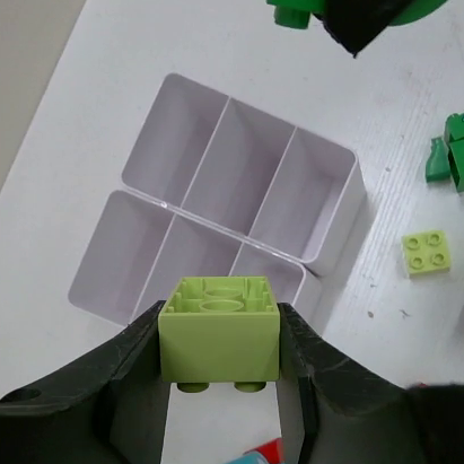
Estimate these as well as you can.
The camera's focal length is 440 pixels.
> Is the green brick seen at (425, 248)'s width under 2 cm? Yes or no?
no
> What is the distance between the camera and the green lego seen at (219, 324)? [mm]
114
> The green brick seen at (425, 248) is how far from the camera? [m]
0.349
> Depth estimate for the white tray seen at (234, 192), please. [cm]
38.6
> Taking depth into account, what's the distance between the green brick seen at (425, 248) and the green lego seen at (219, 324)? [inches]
11.1
